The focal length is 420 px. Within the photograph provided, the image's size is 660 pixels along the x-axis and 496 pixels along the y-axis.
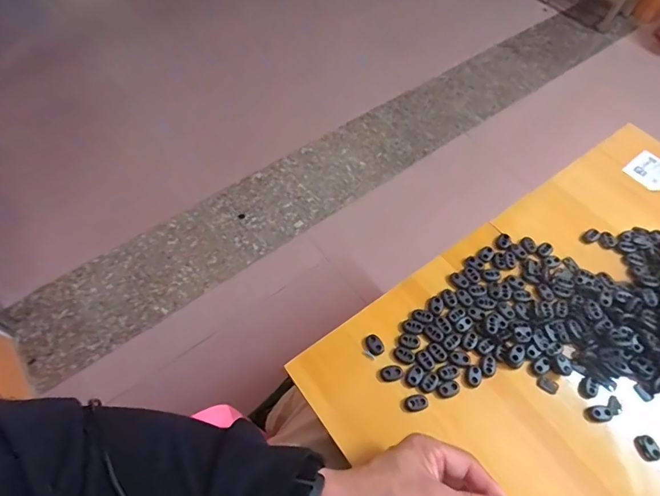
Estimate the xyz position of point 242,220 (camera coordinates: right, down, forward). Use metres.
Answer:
(-0.227, -0.071, 1.088)

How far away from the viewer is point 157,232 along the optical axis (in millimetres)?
1055

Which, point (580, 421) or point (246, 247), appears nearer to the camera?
point (580, 421)

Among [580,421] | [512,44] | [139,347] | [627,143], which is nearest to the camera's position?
[580,421]

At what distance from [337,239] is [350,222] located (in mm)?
65

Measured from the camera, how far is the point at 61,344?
922 mm

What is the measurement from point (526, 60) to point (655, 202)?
1.103 meters

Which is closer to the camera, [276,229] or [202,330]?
[202,330]

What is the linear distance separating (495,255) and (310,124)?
3.687 feet

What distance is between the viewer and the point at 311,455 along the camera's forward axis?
1.037ft

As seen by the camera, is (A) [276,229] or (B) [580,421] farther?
(A) [276,229]

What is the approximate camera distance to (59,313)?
0.952 meters

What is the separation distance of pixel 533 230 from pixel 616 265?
0.327ft

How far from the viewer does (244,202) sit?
1114 millimetres

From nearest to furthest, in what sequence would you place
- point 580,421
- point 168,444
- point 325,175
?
point 168,444
point 580,421
point 325,175

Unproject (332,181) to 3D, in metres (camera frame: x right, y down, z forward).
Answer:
(0.007, -0.184, 1.154)

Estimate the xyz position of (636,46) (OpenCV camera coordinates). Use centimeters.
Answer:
(104.7, -69.0, 142.4)

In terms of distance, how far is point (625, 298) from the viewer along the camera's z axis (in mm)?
450

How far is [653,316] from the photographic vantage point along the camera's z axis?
43.2 centimetres

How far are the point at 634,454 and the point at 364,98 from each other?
137.6cm

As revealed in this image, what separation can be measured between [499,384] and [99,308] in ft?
2.902

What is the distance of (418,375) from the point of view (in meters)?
0.410

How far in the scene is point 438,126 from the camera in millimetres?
1256
